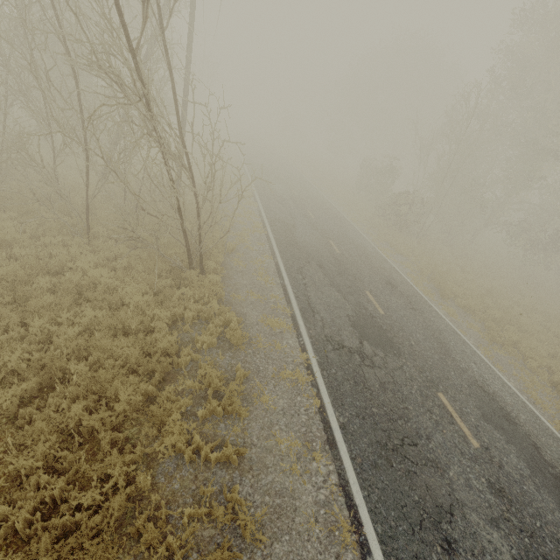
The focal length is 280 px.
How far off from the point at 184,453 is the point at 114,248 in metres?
7.59

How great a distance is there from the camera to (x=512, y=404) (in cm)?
869

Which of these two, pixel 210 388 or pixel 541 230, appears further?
pixel 541 230

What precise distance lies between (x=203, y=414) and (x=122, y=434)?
1.45 m

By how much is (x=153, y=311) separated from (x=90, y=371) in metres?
2.03

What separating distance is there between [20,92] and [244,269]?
29.9 feet

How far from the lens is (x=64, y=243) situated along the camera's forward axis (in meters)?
9.42

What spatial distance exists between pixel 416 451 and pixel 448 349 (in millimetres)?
5139

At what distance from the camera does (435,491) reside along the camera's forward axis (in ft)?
18.7

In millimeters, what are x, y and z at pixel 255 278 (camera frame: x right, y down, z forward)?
(-947, -52, 11016)

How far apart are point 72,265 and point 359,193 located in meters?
29.2

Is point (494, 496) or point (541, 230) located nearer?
point (494, 496)

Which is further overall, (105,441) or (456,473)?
(456,473)

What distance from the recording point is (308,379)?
7.34 metres

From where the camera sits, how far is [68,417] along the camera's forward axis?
520 cm

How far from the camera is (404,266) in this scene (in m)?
17.0

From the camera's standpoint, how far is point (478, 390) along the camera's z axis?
8719 mm

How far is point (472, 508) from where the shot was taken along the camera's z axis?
5578mm

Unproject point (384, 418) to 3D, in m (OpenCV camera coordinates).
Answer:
(2.56, 3.40, 6.86)

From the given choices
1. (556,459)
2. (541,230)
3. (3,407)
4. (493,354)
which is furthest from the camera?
(541,230)

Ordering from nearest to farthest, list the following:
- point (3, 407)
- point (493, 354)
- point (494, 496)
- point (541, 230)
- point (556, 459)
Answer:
1. point (3, 407)
2. point (494, 496)
3. point (556, 459)
4. point (493, 354)
5. point (541, 230)

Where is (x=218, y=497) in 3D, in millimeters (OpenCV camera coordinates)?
(-1057, 3725, 4797)
